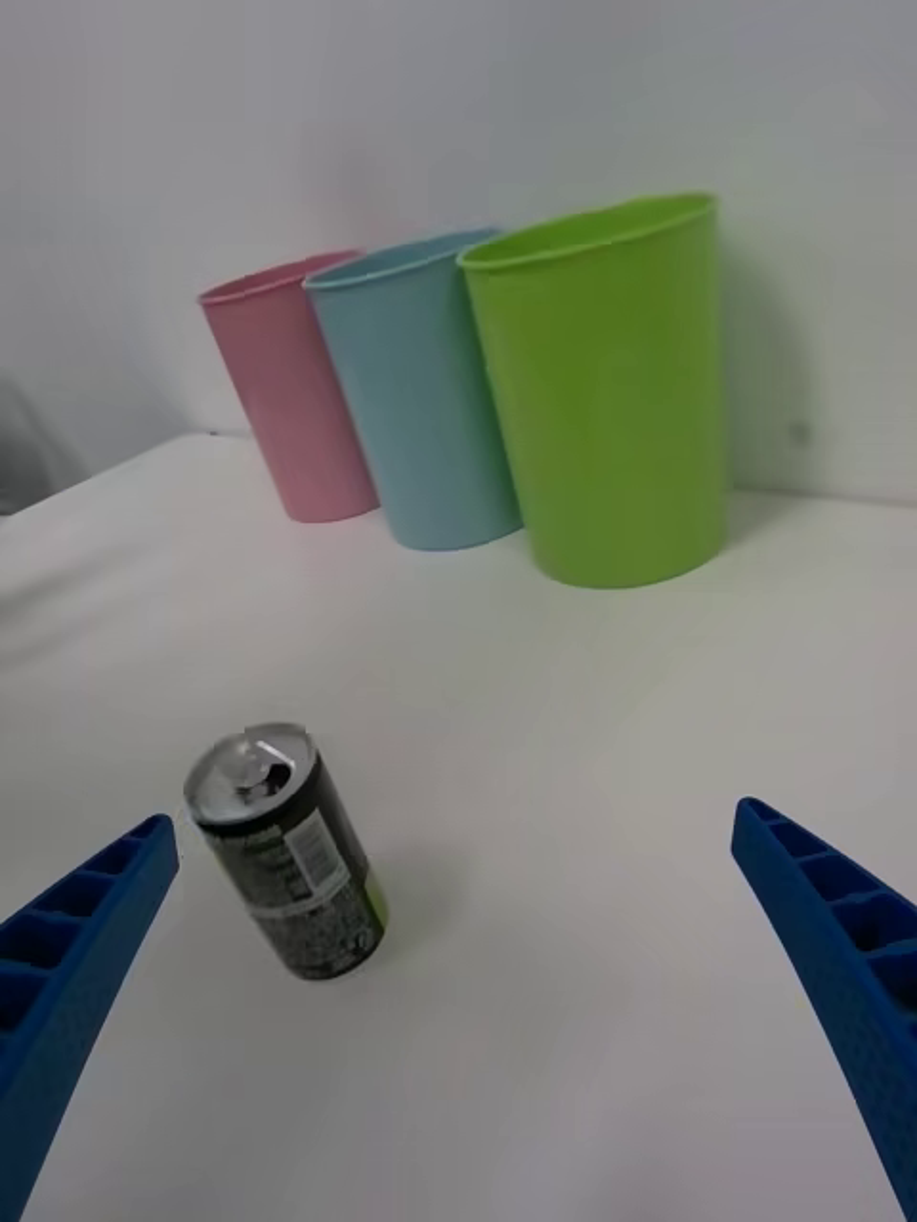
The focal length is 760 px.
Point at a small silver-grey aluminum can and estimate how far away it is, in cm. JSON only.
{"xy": [287, 852], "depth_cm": 27.8}
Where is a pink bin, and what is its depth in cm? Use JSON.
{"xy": [297, 384], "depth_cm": 66.6}
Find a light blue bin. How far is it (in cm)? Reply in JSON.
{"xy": [425, 394], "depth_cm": 56.0}
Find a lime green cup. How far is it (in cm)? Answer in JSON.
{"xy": [608, 384], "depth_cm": 44.6}
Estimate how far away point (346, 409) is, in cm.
68.6
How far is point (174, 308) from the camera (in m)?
1.011
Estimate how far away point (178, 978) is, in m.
0.337
